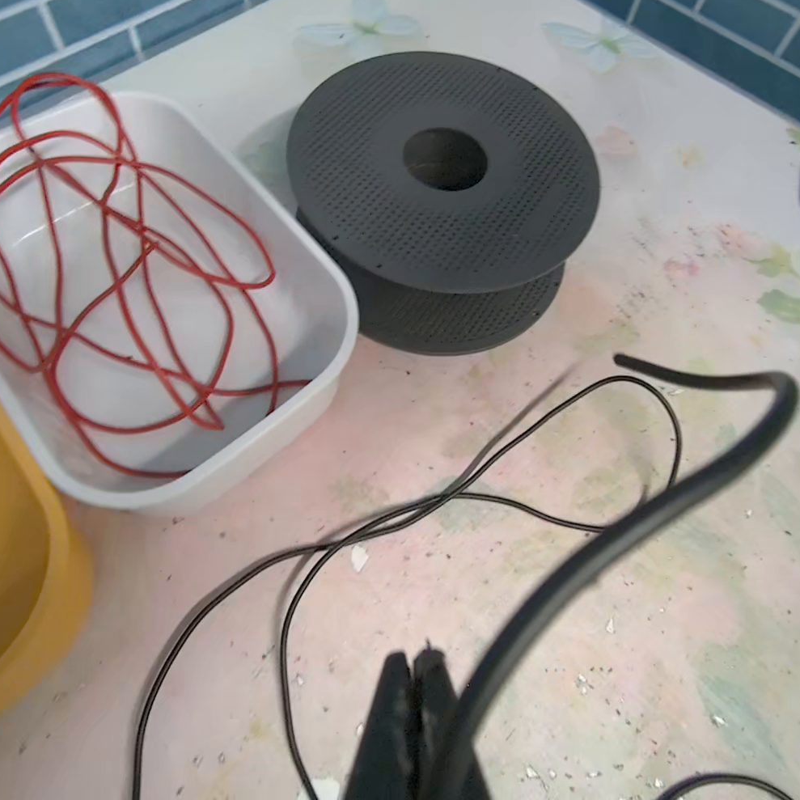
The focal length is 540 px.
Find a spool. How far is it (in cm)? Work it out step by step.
Pixel: (443, 167)
Edges: (378, 57), (524, 330)
Apparent size = sqrt((524 - 378)^2 + (330 - 57)^2) = 310 px
Actual size ≈ 20.9 cm
Distance from the camera = focal length * actual size / apparent size = 540 * 20.9 / 310 = 36.4 cm
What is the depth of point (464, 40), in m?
0.522
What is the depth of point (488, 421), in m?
0.339
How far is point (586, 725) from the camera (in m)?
0.267
